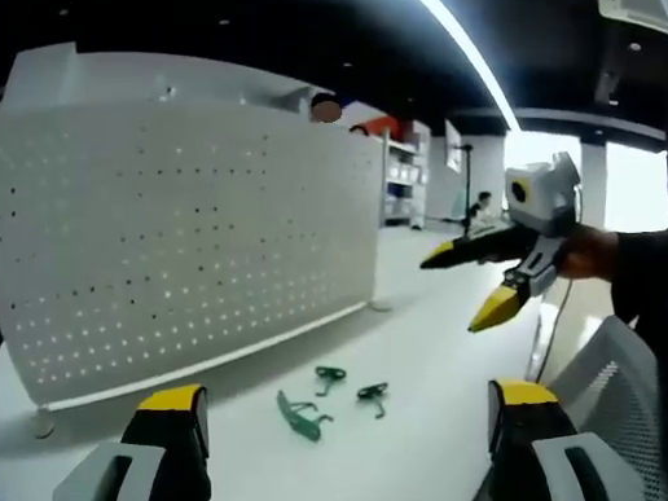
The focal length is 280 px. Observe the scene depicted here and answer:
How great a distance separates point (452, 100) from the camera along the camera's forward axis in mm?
3776

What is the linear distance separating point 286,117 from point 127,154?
245 millimetres

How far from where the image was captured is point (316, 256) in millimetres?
490

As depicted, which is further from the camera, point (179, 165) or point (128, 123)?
point (179, 165)

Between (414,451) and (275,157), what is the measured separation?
426 mm

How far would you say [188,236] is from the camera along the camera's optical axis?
31.9cm

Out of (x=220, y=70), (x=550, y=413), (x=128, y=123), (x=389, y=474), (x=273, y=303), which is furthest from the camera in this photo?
(x=220, y=70)

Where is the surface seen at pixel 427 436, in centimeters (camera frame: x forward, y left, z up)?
(24.2, -10.3, -20.7)

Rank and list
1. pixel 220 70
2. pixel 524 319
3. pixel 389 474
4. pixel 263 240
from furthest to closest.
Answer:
pixel 220 70 → pixel 524 319 → pixel 263 240 → pixel 389 474

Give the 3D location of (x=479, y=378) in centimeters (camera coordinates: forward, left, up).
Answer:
(33.3, -21.4, -18.8)

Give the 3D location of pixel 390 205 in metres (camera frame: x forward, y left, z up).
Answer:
(4.107, -0.855, 0.694)

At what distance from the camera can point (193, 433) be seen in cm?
6.6

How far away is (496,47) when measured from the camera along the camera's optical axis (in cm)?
215.4

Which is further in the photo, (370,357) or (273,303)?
(273,303)

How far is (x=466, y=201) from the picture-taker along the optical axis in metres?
2.092

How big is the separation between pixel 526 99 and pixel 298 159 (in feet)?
16.030

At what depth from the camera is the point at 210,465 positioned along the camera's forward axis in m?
0.191

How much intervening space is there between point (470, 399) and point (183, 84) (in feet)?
10.216

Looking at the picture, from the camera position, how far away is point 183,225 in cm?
31.1

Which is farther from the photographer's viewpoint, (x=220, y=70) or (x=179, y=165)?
(x=220, y=70)

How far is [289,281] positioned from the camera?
45.4cm

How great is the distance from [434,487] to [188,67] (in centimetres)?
325.5

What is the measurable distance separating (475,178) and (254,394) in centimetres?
575.4
